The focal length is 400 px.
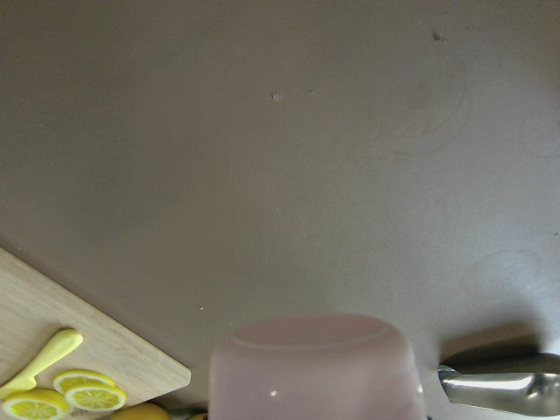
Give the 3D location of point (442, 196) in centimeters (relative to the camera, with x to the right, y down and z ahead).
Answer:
(11.8, -0.9, 29.6)

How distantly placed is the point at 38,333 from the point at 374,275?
0.295 meters

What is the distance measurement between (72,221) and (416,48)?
0.839 ft

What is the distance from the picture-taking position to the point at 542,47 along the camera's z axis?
0.228 metres

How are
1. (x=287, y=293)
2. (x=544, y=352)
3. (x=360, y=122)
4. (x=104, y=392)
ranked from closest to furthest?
(x=360, y=122), (x=287, y=293), (x=104, y=392), (x=544, y=352)

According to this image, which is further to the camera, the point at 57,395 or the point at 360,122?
the point at 57,395

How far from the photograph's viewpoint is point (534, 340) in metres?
0.439

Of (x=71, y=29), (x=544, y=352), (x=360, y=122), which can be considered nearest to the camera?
(x=71, y=29)

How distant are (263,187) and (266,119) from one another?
0.053 m

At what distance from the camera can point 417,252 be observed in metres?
0.335

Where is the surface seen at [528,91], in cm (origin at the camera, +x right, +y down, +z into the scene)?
(15.0, -7.1, 24.5)

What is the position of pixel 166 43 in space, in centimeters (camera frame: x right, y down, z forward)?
(-6.1, -8.8, 21.5)

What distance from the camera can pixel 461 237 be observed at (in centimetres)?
32.6

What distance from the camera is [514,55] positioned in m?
0.230

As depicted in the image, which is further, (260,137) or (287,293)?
(287,293)

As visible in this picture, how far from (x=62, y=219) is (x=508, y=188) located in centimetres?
32.4

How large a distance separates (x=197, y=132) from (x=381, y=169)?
0.125m

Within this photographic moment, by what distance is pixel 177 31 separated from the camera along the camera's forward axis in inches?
8.33

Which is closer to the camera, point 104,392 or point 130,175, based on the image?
point 130,175

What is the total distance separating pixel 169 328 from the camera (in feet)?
1.266

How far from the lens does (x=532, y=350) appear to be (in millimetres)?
452

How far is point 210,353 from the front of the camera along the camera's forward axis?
418 millimetres

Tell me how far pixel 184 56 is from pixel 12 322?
274mm
